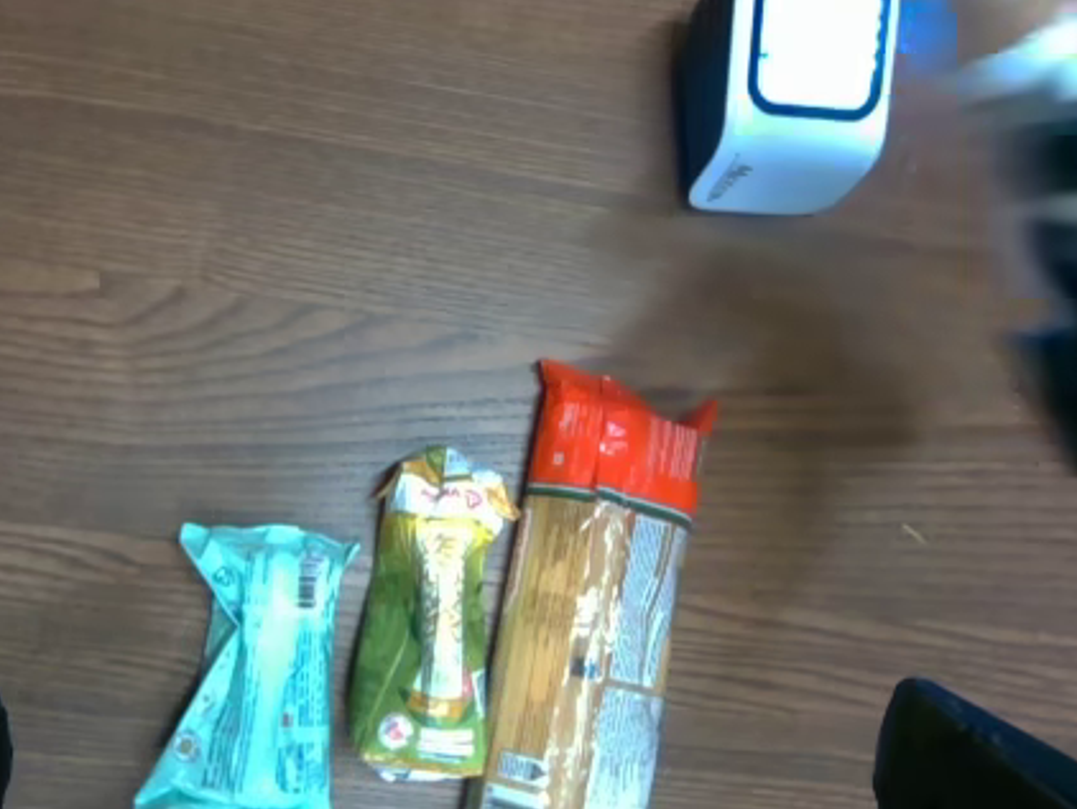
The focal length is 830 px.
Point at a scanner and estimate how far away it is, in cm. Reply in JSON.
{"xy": [784, 149], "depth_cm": 41.2}
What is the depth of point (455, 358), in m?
0.423
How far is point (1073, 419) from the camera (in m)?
0.254
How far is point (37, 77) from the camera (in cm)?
41.4
